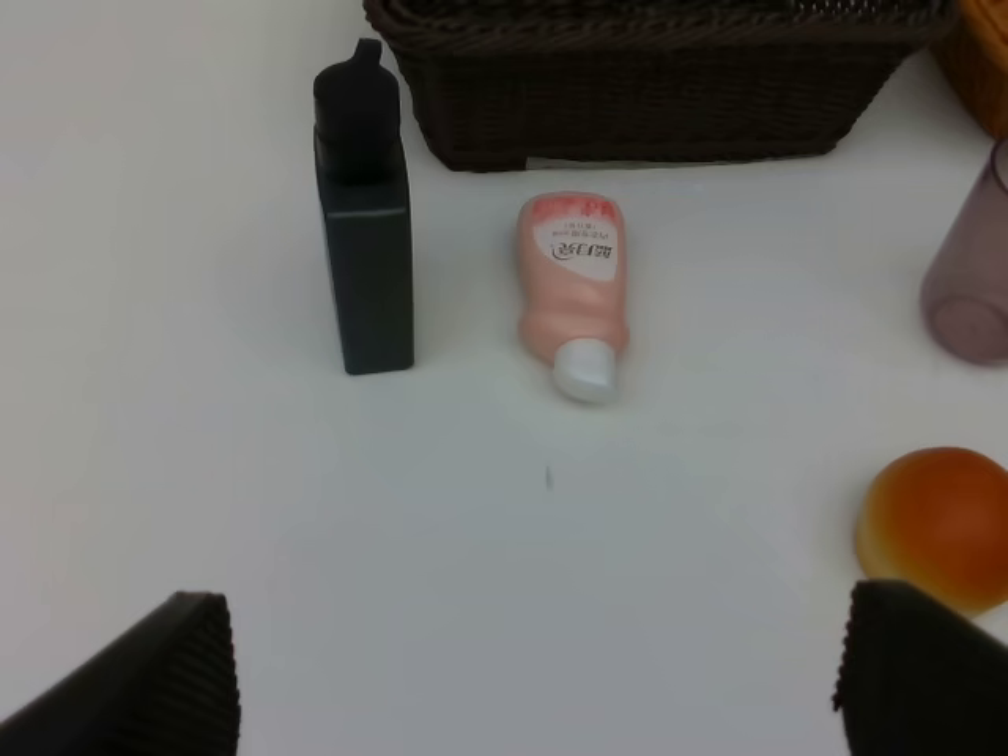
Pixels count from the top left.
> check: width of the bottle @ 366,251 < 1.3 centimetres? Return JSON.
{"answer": false}
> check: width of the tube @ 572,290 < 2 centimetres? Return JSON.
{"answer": false}
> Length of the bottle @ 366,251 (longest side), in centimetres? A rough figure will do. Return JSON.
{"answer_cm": 14}
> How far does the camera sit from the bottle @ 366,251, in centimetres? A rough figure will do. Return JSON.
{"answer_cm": 38}
